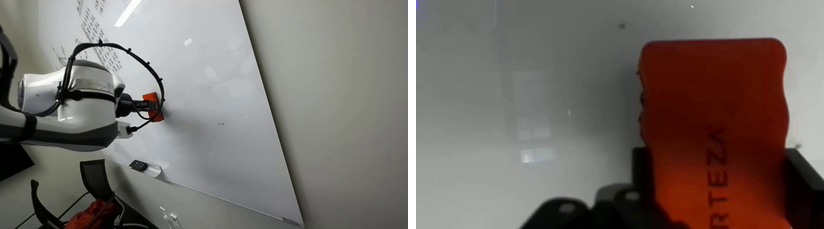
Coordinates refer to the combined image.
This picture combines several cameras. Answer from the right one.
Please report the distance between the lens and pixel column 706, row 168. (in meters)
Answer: approx. 0.149 meters
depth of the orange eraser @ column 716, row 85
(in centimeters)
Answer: approx. 15.3 centimeters
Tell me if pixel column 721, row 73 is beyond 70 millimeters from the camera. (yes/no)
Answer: yes
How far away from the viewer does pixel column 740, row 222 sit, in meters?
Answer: approx. 0.148 meters
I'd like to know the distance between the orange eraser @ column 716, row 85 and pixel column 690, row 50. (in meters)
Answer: approx. 0.016 meters
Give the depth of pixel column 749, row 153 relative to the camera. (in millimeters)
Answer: approx. 150 millimeters
